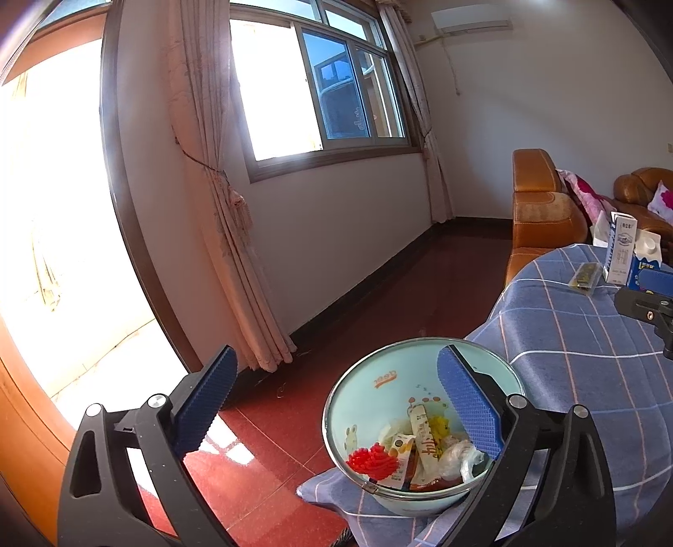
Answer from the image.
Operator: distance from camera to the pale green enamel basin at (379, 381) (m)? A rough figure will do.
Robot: 0.34 m
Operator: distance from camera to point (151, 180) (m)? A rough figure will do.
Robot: 0.68 m
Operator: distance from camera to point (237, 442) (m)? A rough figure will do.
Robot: 0.83 m
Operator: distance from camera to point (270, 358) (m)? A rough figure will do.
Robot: 1.01 m
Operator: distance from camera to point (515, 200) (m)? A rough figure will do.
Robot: 1.04 m
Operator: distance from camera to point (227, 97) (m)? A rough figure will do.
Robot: 0.73 m
